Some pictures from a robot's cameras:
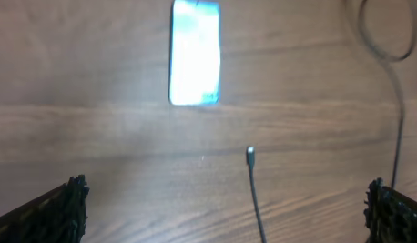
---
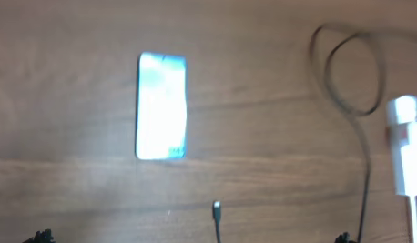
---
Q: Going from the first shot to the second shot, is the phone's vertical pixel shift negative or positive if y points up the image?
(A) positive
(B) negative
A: B
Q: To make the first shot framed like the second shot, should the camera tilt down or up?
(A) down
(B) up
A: B
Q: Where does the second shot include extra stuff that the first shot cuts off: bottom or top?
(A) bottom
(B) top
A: B
